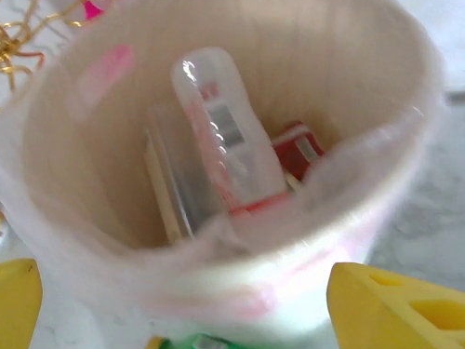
If you slide a card upward over the picture from the bottom, which of the green bottle at (202, 345) or the frosted plastic bottle at (243, 167) disappears sooner? Answer: The green bottle
If your eyes travel down the frame, which of the frosted plastic bottle at (243, 167) or the green bottle at (202, 345) is the final one they meet? Answer: The green bottle
Would moving the gripper right in the camera's view bring it closer to the frosted plastic bottle at (243, 167)? Answer: Yes
